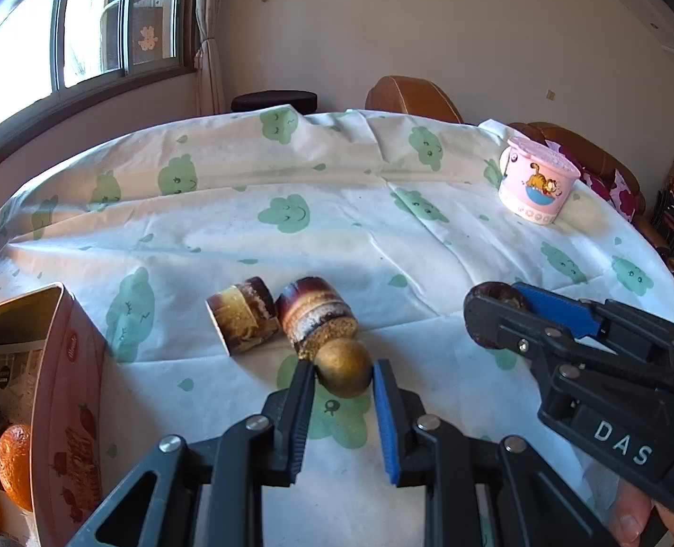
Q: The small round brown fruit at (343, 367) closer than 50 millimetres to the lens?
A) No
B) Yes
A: A
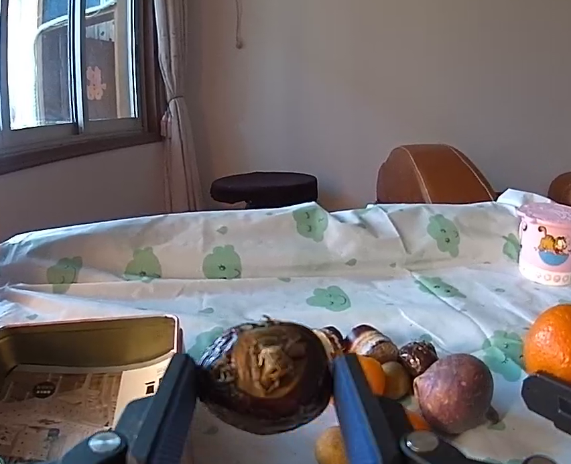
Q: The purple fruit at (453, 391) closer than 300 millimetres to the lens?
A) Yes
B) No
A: A
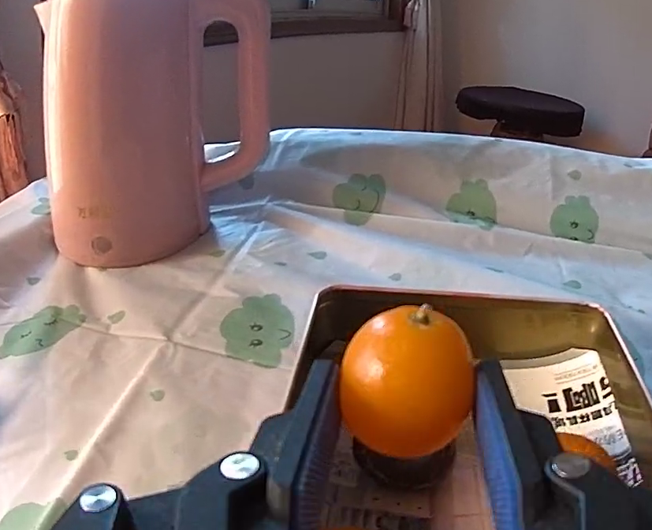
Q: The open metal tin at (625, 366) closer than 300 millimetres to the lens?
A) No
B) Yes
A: B
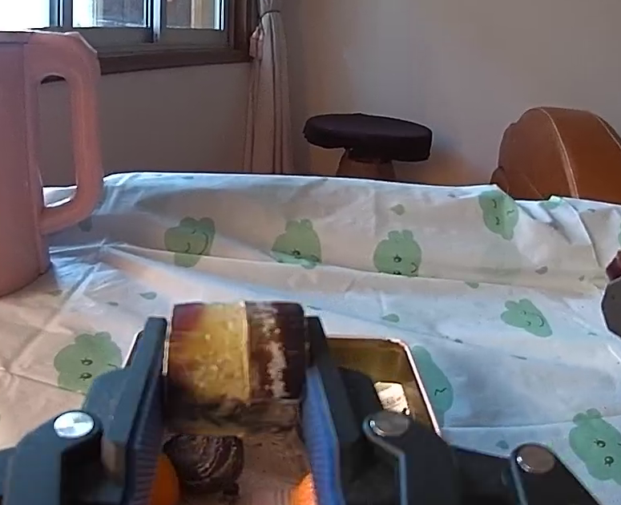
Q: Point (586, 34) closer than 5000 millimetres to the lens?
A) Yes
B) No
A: A
